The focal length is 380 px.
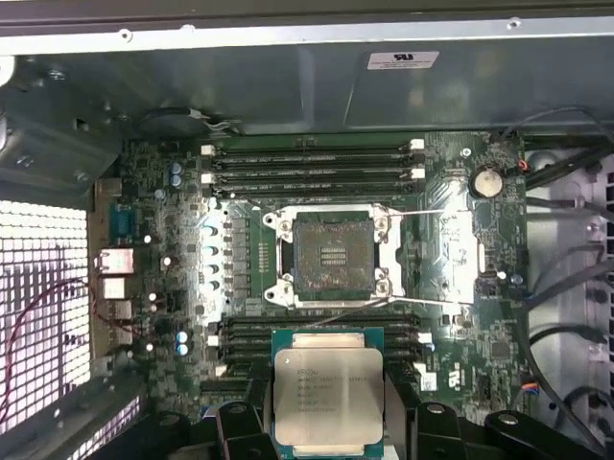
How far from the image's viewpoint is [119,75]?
18.3cm

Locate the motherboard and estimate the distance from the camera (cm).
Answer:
[172, 240], 28.8 cm

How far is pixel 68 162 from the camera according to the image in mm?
203

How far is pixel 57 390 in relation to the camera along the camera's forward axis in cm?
21.6

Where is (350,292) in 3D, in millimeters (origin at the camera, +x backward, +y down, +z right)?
(-281, 43, 32)

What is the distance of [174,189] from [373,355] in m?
0.206

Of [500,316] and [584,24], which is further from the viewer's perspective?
[500,316]

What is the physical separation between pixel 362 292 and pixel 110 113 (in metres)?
0.204

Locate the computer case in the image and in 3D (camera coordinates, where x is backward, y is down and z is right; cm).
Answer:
(287, 92), at (-21.2, -8.0, -1.1)

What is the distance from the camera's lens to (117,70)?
17.8cm

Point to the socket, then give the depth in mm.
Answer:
[334,257], 281 mm

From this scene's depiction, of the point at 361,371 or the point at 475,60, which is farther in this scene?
the point at 475,60

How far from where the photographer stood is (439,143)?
0.283 m

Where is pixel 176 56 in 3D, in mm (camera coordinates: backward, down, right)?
(-148, -70, -51)

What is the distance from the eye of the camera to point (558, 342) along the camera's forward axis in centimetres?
29.3

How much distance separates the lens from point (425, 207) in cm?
28.3

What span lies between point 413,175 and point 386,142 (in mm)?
36

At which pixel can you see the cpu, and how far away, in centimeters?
(328, 397), 14.6 centimeters

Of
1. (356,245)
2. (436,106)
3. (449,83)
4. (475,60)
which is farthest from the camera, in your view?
(356,245)

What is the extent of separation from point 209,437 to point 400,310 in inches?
8.10

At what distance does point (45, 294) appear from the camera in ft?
0.688
